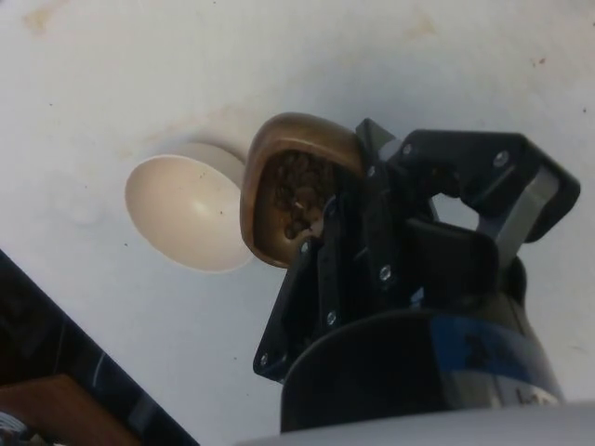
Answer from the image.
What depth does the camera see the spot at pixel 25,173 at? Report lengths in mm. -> roughly 562 mm
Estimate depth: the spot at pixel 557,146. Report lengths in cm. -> roughly 38.6 cm
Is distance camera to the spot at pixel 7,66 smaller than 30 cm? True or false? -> false
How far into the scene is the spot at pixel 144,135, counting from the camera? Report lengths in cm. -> roughly 48.6 cm
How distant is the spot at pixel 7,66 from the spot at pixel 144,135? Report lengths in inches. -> roughly 5.0 in
